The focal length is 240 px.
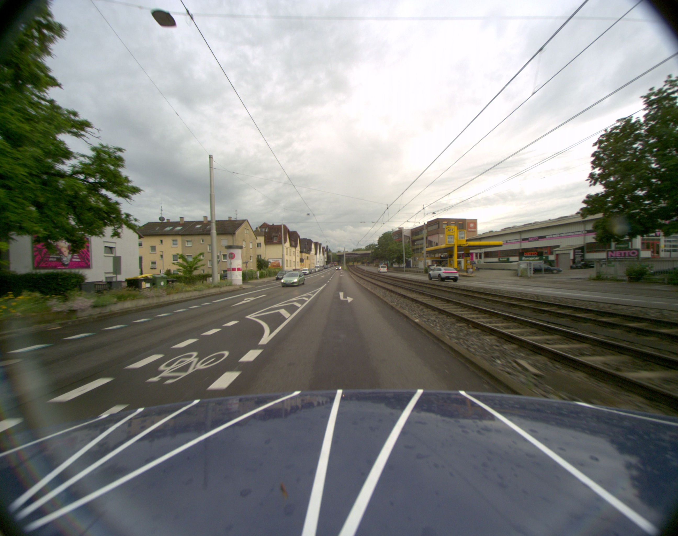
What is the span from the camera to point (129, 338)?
6547 mm

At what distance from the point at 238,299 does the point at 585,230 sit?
61.9 meters

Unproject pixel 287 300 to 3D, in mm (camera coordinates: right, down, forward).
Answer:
(-2984, 1669, 13438)

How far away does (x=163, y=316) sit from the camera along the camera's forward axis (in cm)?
993

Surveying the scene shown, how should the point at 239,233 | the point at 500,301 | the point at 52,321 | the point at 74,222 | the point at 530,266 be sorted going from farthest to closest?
the point at 239,233 → the point at 530,266 → the point at 74,222 → the point at 500,301 → the point at 52,321

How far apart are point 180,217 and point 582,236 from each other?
77.1m

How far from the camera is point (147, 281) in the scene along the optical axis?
1682 centimetres

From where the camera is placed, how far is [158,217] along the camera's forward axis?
46.7 metres

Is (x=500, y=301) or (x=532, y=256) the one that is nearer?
(x=500, y=301)

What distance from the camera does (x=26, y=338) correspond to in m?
6.95

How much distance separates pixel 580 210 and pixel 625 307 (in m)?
12.6

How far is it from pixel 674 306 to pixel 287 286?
24508 millimetres

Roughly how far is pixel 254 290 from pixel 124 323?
13050 millimetres

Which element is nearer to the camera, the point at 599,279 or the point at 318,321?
the point at 318,321

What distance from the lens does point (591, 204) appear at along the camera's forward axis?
15.5 meters

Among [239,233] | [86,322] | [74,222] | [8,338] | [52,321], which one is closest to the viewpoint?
[8,338]

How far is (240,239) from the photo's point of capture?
42.6 m

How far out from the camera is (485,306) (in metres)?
10.5

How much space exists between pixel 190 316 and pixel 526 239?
70.4 m

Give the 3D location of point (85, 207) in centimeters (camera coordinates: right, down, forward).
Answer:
(-1288, -316, 1201)

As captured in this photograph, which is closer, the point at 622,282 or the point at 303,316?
the point at 303,316

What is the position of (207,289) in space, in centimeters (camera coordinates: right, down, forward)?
(-963, 136, 1724)

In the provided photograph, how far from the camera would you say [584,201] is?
55.0 feet
